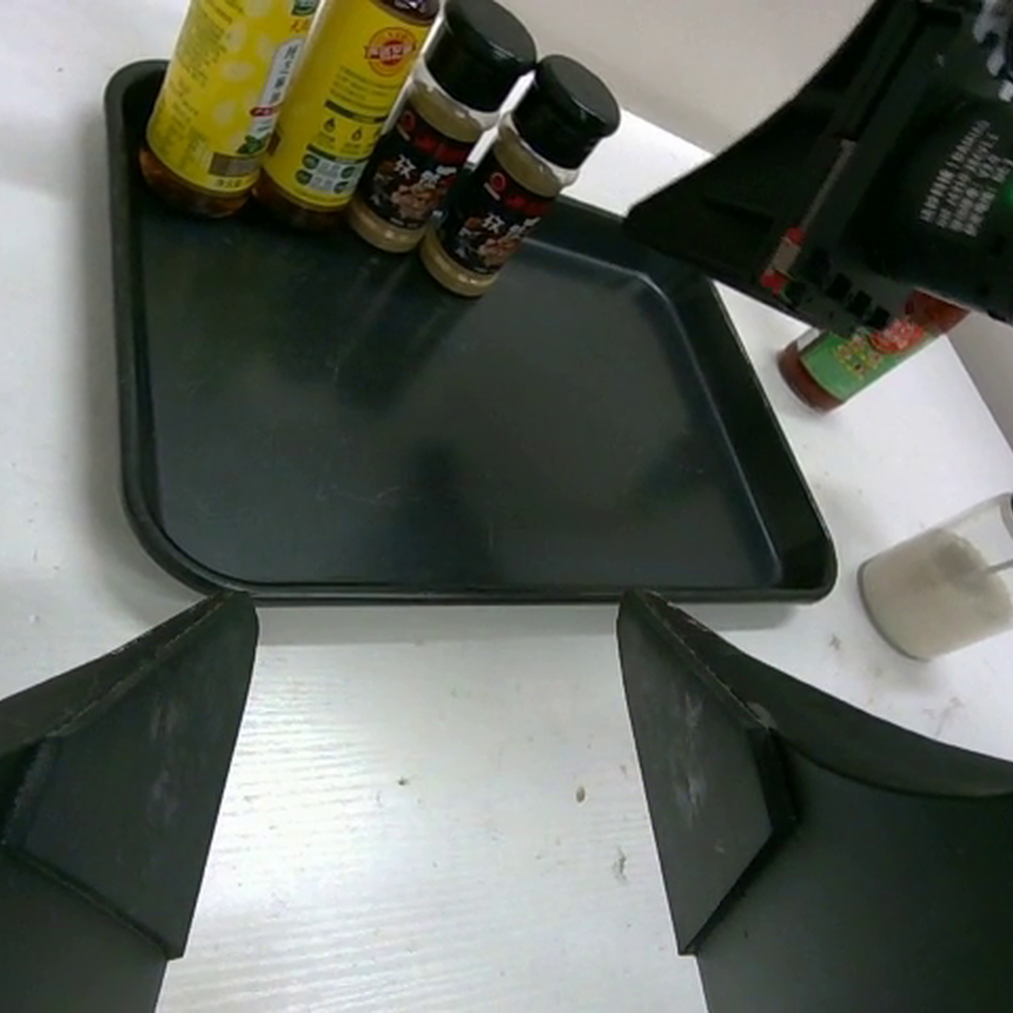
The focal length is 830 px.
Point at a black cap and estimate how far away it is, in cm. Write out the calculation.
Pixel: (566, 115)
Opposite edges: (529, 145), (596, 77)
Apparent span = √((596 − 529)² + (145 − 77)²) = 95 px
Real span ≈ 3.9 cm
Depth = focal length × real span ÷ apparent span = 830 × 3.9 ÷ 95 = 34.1 cm
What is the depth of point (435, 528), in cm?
31.5
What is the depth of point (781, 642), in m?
0.396
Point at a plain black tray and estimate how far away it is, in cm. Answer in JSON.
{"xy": [351, 433], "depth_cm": 31.7}
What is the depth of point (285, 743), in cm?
24.6
